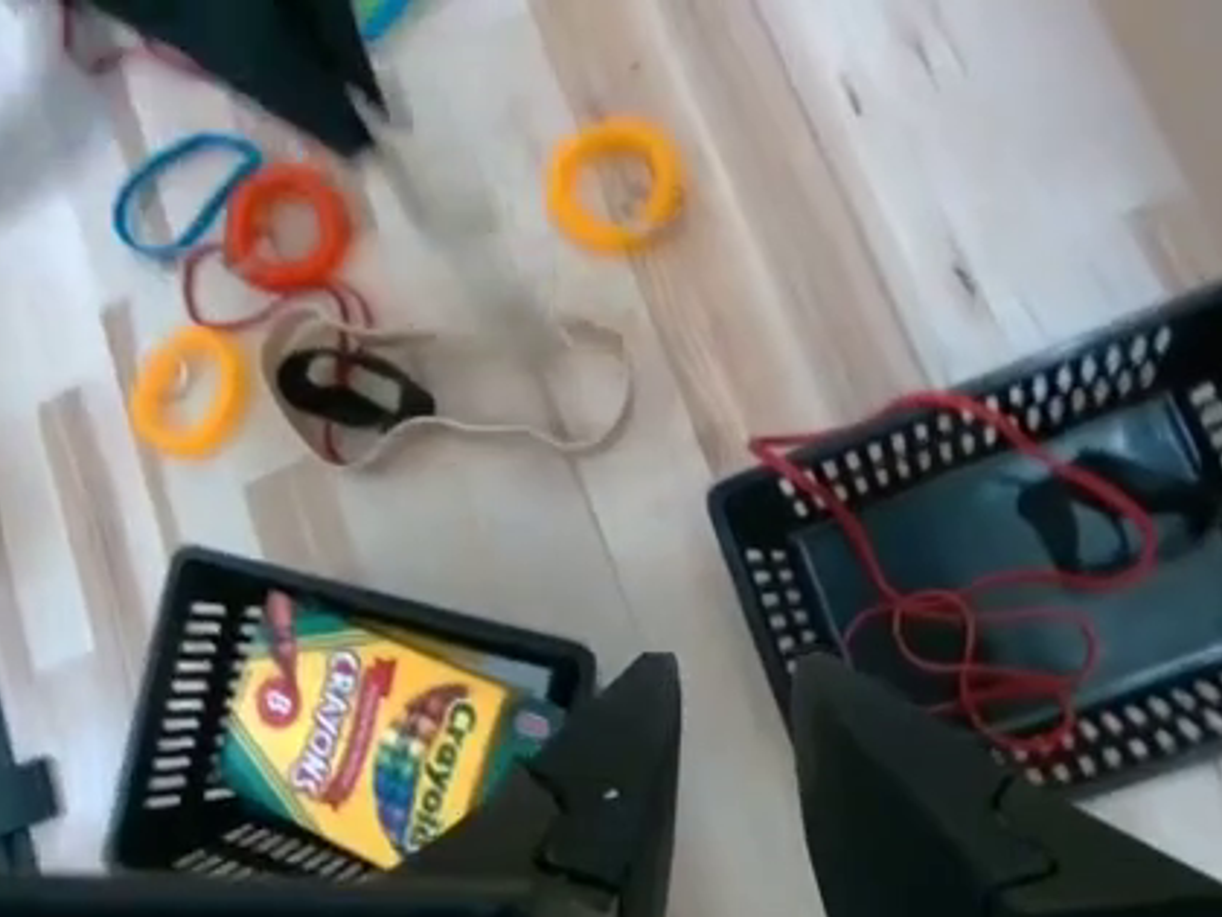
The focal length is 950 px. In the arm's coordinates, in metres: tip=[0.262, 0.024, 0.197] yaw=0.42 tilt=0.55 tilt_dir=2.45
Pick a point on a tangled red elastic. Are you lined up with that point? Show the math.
Tangled red elastic: at (1043, 574)
Going straight down, the gripper lands at: (849, 664)
Gap right in the picture ≈ 0.059 m
Gap up in the picture ≈ 0.027 m
Picture right, in the arm's axes = (cos(yaw), sin(yaw)) = (cos(0.42), sin(0.42)) = (0.913, 0.408)
Picture up, in the arm's axes = (-sin(yaw), cos(yaw)) = (-0.408, 0.913)
Move = gap right × picture right + gap up × picture up = 0.059 × (0.913, 0.408) + 0.027 × (-0.408, 0.913) = (0.043, 0.049) m
New position = tip + move = (0.262, 0.024) + (0.043, 0.049) = (0.305, 0.073) m
Distance to move = √(0.043² + 0.049²) = 0.065 m
Lined up (within 0.02 m)? 0.065 ≥ 0.02, so no
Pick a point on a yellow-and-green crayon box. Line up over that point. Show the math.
Yellow-and-green crayon box: at (344, 726)
Going straight down, the gripper lands at: (849, 664)
Gap right in the picture ≈ -0.165 m
Gap up in the picture ≈ -0.022 m
Picture right, in the arm's axes = (cos(yaw), sin(yaw)) = (cos(0.42), sin(0.42)) = (0.913, 0.408)
Picture up, in the arm's axes = (-sin(yaw), cos(yaw)) = (-0.408, 0.913)
Move = gap right × picture right + gap up × picture up = -0.165 × (0.913, 0.408) + (-0.022) × (-0.408, 0.913) = (-0.142, -0.087) m
New position = tip + move = (0.262, 0.024) + (-0.142, -0.087) = (0.120, -0.063) m
Distance to move = √((-0.142)² + (-0.087)²) = 0.167 m
Lined up to begin with (within 0.02 m)? 0.167 ≥ 0.02, so no
